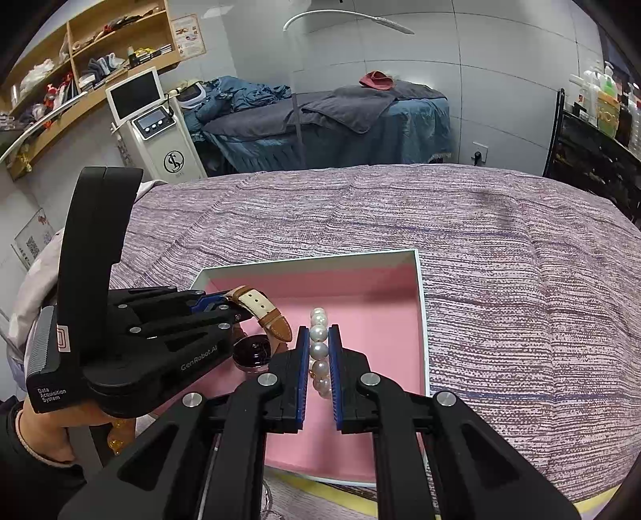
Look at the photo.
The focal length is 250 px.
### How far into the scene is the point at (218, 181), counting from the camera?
50.0 cm.

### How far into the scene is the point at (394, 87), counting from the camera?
67.1 cm.

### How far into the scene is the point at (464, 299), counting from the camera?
17.6 cm.

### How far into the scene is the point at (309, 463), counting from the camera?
12.5 cm.

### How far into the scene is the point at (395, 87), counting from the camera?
66.7 cm.

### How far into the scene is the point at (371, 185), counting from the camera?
33.4 cm.

